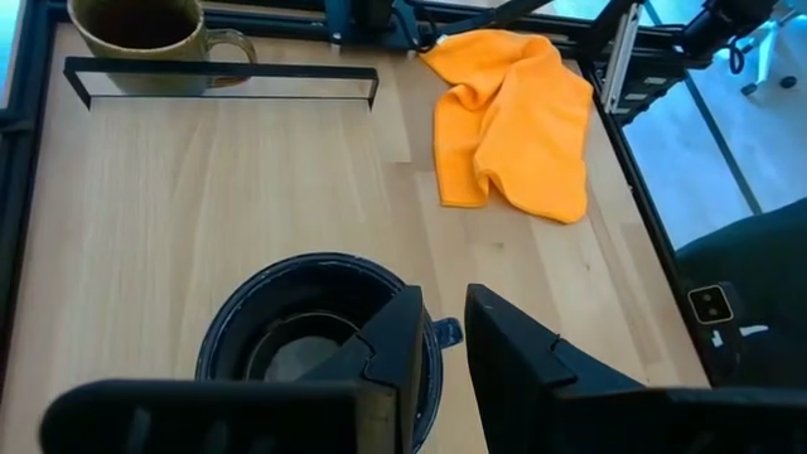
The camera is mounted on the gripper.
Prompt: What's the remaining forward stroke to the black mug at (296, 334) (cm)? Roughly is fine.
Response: 14cm or so.

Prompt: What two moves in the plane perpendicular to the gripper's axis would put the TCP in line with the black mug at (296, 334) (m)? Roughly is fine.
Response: Move the gripper 0.08m to the left and 0.10m down.

